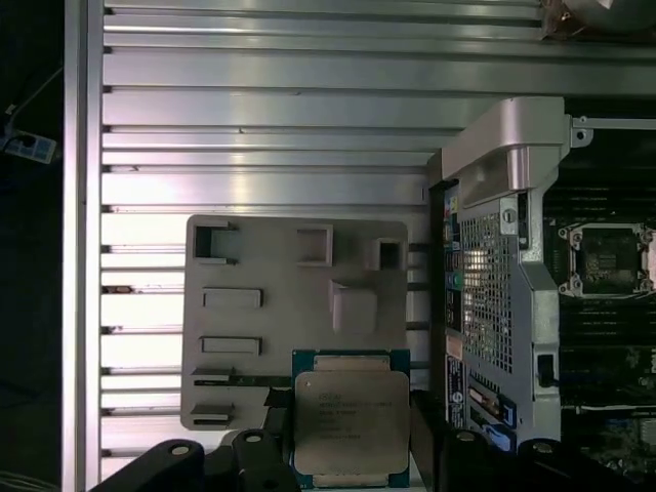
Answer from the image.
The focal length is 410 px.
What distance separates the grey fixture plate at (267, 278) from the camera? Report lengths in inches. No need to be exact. 16 in
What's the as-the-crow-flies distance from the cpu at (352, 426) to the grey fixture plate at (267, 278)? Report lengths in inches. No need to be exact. 10 in
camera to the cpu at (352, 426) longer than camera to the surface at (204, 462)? yep
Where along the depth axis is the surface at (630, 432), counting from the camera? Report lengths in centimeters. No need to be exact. 40 cm
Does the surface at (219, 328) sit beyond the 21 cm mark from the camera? yep
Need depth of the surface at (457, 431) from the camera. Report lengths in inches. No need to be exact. 5 in
